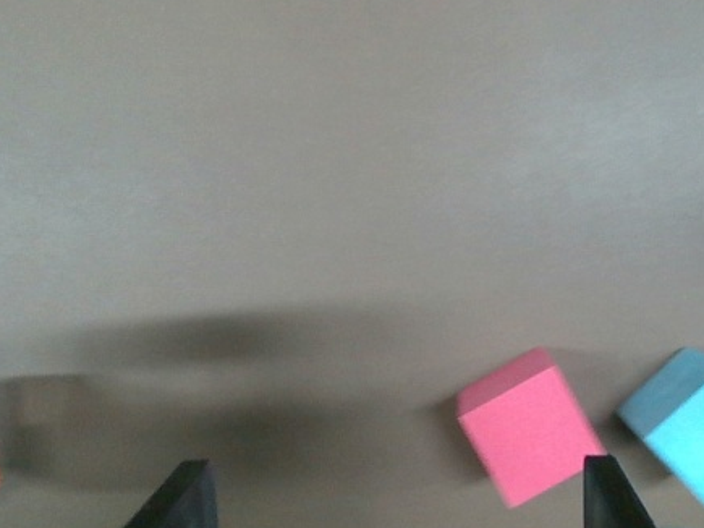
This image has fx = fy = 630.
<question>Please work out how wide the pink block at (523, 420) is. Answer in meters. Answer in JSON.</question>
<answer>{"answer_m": 0.062}</answer>
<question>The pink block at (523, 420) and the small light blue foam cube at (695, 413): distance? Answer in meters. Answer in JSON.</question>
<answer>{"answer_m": 0.094}</answer>
